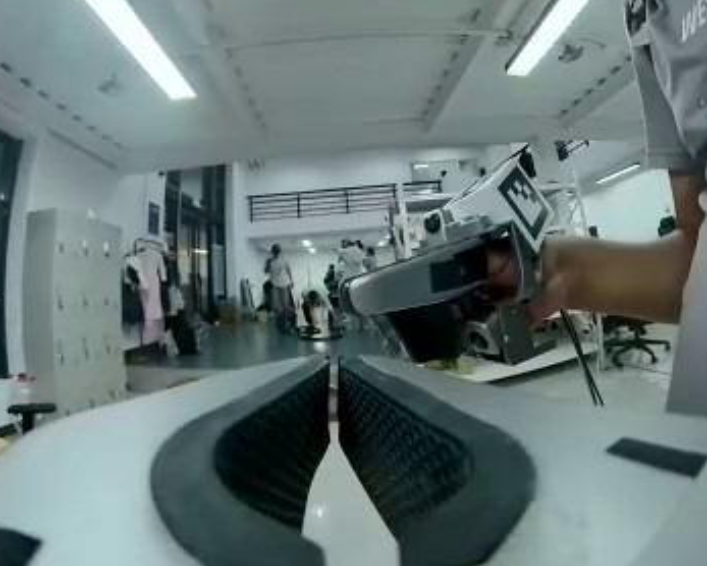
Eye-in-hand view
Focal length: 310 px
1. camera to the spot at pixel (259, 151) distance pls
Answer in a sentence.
It's about 3.21 m away.
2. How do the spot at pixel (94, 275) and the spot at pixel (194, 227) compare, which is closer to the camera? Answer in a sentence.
The spot at pixel (94, 275) is nearer the lens.
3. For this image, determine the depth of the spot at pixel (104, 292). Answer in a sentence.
I'd say 2.53 m.
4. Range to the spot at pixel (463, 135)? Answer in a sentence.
Its depth is about 3.30 m.
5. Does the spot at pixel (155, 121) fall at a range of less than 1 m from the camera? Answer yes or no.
No
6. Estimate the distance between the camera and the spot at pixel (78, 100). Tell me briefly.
Roughly 1.91 m.
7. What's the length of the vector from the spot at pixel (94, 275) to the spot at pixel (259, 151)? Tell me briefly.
Around 2.20 m, point to point.
